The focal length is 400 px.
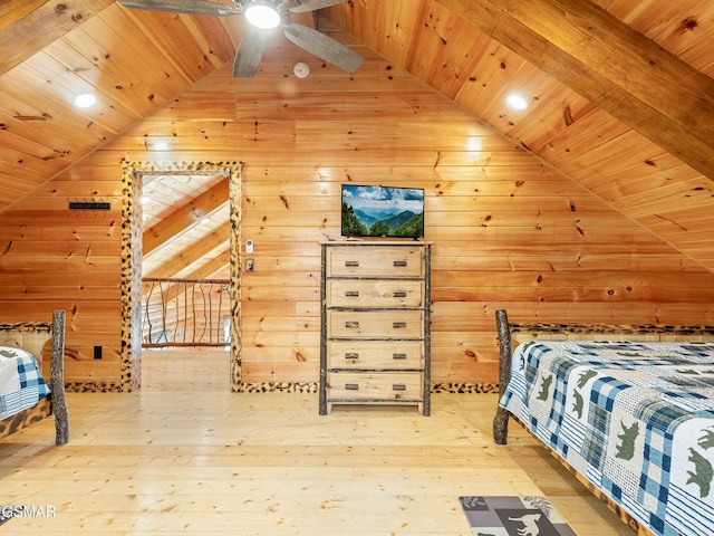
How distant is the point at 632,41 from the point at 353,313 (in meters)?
2.20

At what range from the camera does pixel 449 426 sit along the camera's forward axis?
2.79m

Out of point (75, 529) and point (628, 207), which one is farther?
point (628, 207)

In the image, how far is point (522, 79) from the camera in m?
2.69

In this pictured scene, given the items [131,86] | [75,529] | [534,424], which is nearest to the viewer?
[75,529]

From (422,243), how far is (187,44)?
2.37 meters

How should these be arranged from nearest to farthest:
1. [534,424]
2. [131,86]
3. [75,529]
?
[75,529] → [534,424] → [131,86]

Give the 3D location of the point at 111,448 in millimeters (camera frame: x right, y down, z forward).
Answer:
(-1482, 1086, 2418)

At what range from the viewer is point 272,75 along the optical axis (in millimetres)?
3551

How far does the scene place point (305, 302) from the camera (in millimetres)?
3531

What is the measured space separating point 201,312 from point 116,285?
178 inches

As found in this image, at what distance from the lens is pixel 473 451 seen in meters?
2.39

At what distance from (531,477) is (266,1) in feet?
8.74

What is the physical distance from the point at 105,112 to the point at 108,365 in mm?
2127

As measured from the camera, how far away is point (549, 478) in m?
2.08

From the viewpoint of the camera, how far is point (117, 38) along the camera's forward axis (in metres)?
2.66

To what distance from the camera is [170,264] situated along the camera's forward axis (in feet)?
22.0

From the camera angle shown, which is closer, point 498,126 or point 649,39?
point 649,39

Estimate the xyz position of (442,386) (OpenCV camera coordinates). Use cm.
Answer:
(75, 105, 353)

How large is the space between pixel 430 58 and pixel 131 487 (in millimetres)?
3420

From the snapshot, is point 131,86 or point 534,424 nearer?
point 534,424

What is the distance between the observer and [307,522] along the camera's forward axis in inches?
67.7

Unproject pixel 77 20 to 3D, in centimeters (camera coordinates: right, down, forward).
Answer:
(-154, -136, 221)
